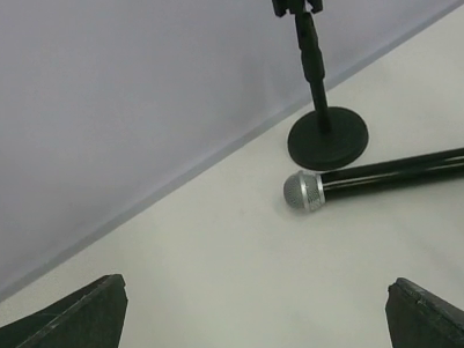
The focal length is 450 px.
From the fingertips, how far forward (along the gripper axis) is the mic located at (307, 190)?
0.299 metres

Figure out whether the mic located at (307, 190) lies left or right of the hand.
right

